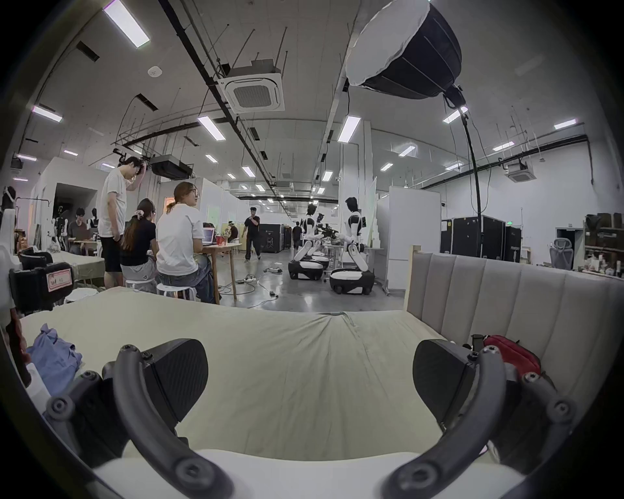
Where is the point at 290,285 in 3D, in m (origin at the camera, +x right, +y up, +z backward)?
(-0.392, -0.623, -3.224)

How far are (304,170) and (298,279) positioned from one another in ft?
19.92

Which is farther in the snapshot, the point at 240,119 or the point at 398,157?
the point at 398,157

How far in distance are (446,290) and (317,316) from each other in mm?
619

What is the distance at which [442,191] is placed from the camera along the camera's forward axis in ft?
20.84

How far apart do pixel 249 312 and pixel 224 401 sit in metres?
0.58

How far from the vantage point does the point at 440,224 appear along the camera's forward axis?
8.747ft

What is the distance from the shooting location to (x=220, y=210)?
22.858ft

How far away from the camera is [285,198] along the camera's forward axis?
25.017ft

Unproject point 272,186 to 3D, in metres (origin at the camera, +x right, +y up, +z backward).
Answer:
(-1.757, 2.794, -7.780)

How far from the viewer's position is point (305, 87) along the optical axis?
3.65 m

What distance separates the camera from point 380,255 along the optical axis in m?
3.25

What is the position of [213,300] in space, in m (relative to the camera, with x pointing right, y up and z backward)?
(-1.001, -0.517, -1.660)

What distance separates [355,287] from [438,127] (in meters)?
6.23

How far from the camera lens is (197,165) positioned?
20.281 ft

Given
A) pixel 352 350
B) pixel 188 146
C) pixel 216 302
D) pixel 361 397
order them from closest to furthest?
1. pixel 361 397
2. pixel 352 350
3. pixel 216 302
4. pixel 188 146

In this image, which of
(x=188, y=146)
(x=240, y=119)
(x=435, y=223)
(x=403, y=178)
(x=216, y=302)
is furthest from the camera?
(x=403, y=178)

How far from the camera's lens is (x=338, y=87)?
2.95 meters

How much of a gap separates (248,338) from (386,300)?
234.3 centimetres

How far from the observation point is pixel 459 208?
5340 mm

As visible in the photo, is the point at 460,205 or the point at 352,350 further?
the point at 460,205

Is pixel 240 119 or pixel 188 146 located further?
pixel 188 146

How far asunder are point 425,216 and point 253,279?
10.583 feet
